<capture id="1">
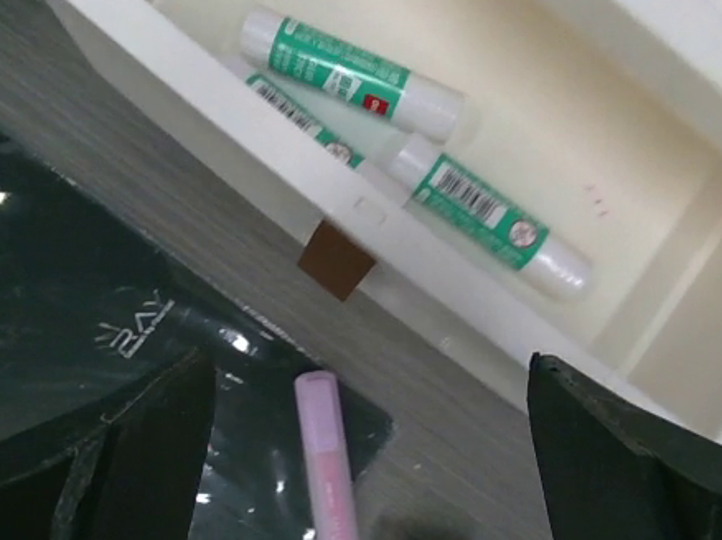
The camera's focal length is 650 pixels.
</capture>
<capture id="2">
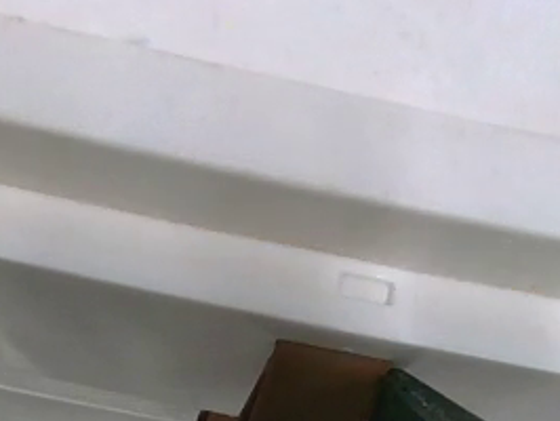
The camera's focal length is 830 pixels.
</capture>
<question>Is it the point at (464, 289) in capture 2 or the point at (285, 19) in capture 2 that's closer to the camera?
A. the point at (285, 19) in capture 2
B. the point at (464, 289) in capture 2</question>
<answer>B</answer>
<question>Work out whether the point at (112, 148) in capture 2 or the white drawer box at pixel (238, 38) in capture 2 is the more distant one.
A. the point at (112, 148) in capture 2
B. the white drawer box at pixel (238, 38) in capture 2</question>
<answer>B</answer>
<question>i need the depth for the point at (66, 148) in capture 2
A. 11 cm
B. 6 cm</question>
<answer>A</answer>
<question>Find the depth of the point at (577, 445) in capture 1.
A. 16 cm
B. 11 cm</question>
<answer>B</answer>
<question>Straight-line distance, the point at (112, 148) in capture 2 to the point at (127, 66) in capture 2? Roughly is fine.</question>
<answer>1 cm</answer>
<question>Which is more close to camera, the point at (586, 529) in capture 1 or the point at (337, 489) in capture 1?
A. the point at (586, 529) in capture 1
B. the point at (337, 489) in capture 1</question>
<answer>A</answer>
